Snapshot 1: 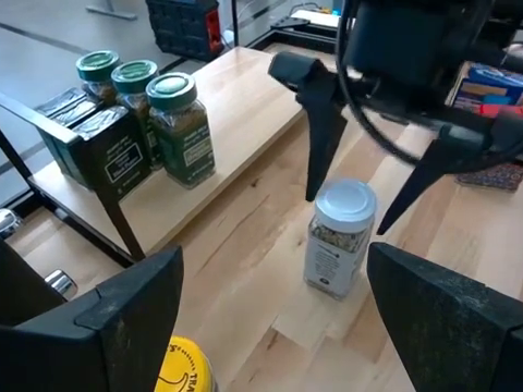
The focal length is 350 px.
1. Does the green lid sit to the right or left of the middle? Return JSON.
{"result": "left"}
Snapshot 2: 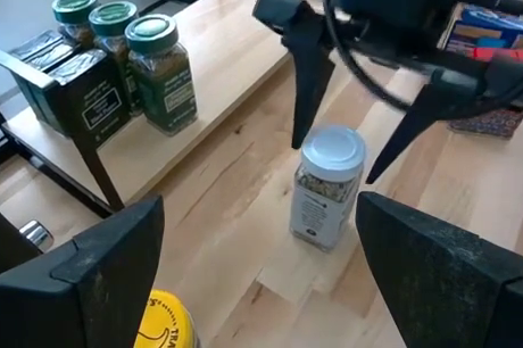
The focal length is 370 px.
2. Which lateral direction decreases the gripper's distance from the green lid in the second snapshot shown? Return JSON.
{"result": "left"}
